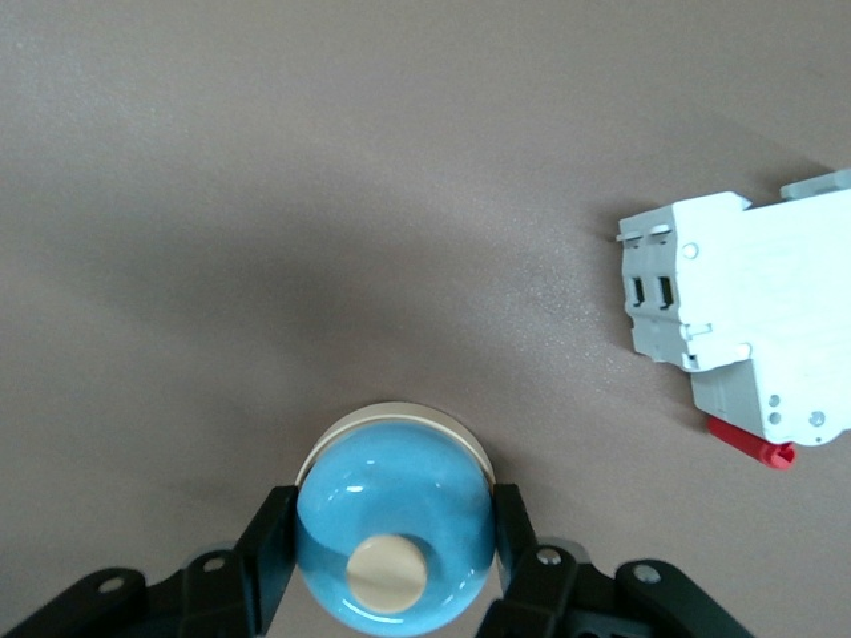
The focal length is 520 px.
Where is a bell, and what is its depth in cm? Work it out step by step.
Position in the image: (394, 532)
Edge pixels: (297, 521), (492, 521)
Span in the image = 492 − 297 = 195 px
True span ≈ 5.3 cm
Depth = focal length × true span / span in the image = 520 × 5.3 / 195 = 14.1 cm
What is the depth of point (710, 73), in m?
0.154
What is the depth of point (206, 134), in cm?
15.3
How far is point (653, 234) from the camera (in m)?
0.131
